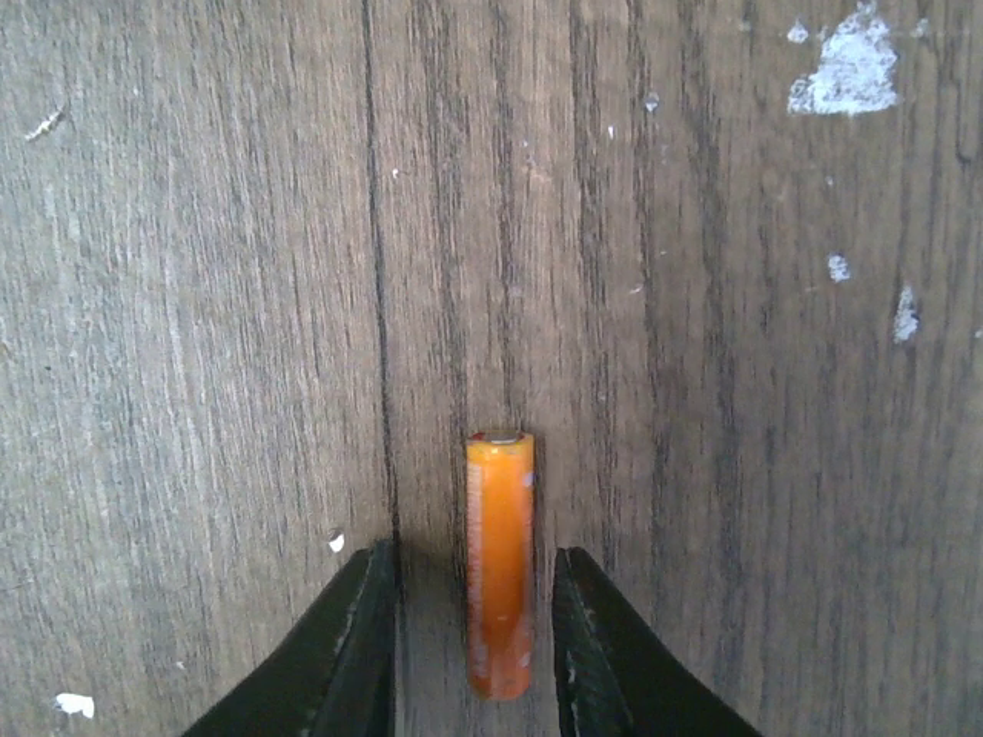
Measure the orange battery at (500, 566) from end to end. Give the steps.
Real size ≈ 4.5 cm
Edge pixels: (500, 432), (500, 699)
Apparent size = 699 − 432 = 267 px
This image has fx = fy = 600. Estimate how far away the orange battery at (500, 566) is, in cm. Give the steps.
Depth = focal length × real size ÷ apparent size = 600 × 4.5 ÷ 267 = 10.1 cm
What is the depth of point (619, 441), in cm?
10.2
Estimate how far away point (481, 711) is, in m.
0.107
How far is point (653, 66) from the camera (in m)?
0.093
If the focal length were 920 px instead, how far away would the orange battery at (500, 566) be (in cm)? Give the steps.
Depth = focal length × real size ÷ apparent size = 920 × 4.5 ÷ 267 = 15.5 cm
